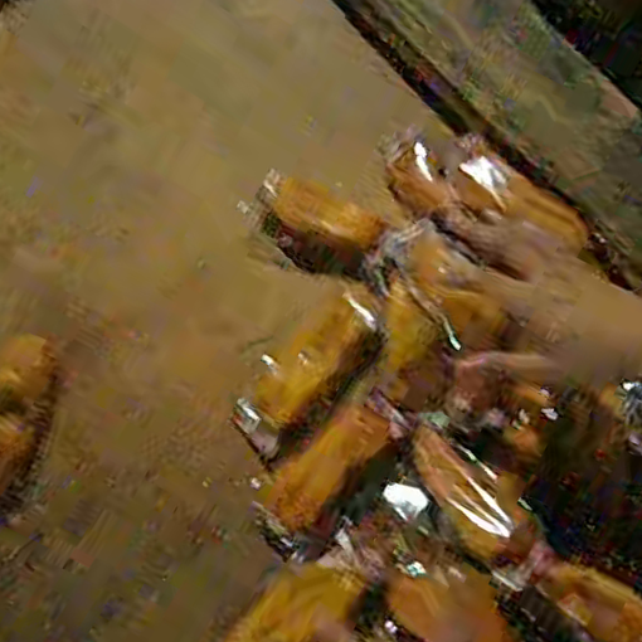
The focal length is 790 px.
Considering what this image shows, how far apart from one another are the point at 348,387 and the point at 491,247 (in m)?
0.174

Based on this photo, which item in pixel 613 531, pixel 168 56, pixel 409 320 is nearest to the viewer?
pixel 613 531

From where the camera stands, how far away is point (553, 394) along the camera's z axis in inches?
25.74

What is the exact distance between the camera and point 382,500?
0.639 metres

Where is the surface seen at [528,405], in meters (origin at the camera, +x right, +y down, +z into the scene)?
(0.172, 0.070, 0.648)

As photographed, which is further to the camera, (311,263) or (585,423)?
(311,263)

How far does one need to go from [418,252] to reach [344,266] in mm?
71

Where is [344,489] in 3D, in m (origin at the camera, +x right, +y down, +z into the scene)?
(0.020, 0.139, 0.651)

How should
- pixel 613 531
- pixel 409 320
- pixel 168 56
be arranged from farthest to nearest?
pixel 168 56
pixel 409 320
pixel 613 531

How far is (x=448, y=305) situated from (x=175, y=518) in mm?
292

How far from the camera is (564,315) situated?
0.656 m

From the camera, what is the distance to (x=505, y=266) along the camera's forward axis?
67.2cm

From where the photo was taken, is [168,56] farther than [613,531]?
Yes

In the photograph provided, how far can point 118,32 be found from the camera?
828 mm

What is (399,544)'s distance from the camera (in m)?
0.620

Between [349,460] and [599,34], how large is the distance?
0.427 m

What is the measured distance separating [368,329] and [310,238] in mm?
101

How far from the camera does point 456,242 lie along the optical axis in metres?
0.680

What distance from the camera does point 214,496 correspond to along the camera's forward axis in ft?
2.195

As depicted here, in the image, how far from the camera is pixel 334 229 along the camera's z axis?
723mm

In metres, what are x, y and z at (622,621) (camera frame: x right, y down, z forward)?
(0.229, 0.227, 0.587)

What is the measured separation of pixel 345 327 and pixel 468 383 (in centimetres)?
12.2
